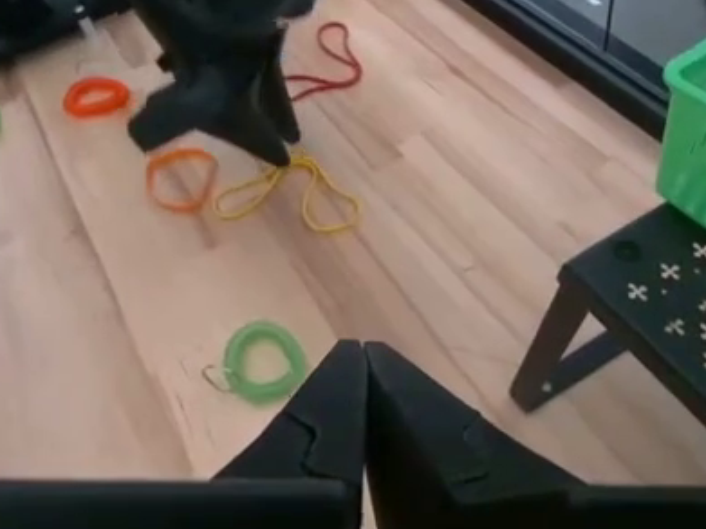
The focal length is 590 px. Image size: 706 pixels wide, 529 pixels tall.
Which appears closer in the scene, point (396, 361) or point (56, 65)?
point (396, 361)

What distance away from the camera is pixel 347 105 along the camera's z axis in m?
0.48

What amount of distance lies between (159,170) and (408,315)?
0.23 m

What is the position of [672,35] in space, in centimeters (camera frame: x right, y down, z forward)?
(93.3, -67.2, 176.0)

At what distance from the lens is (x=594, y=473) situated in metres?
0.31

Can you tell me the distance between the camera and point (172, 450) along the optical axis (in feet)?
1.08

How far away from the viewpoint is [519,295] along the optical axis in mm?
370

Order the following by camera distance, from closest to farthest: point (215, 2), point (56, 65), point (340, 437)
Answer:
point (340, 437), point (215, 2), point (56, 65)

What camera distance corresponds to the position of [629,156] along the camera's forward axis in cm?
42.7

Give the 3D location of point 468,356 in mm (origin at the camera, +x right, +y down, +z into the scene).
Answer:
(67, 54, 349)

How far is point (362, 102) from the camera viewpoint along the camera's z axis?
47.8cm

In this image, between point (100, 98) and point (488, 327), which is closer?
point (488, 327)

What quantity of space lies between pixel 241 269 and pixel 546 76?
291 mm

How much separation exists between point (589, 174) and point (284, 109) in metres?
0.22

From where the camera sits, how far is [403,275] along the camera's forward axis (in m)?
0.38

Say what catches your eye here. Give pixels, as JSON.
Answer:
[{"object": "orange band", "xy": [179, 179]}]

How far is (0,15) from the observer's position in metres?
0.53

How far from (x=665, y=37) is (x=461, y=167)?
1.68 meters
